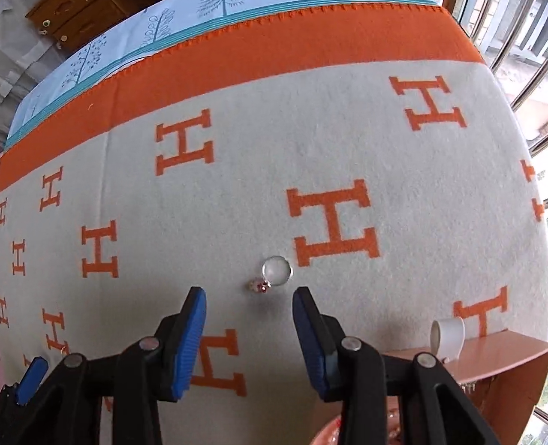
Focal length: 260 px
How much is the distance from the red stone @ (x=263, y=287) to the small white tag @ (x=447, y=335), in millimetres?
roughly 101 millimeters

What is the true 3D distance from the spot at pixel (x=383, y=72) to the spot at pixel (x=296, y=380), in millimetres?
Straight line: 205 millimeters.

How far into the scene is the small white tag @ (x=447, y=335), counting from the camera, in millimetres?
92 millimeters or so.

